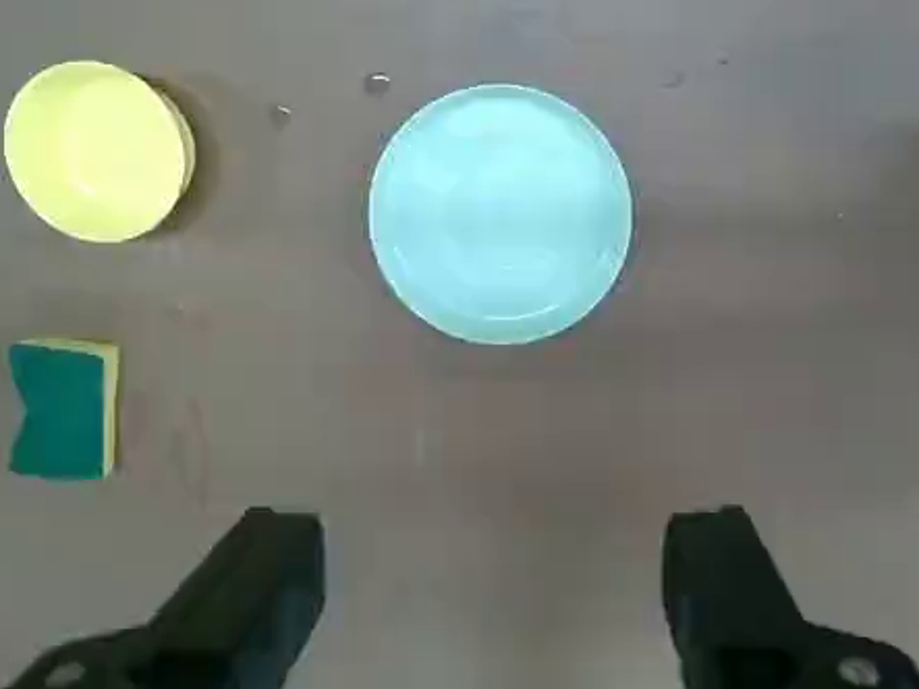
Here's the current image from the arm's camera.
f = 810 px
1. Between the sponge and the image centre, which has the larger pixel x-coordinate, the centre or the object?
The centre
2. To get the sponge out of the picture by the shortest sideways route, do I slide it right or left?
Left
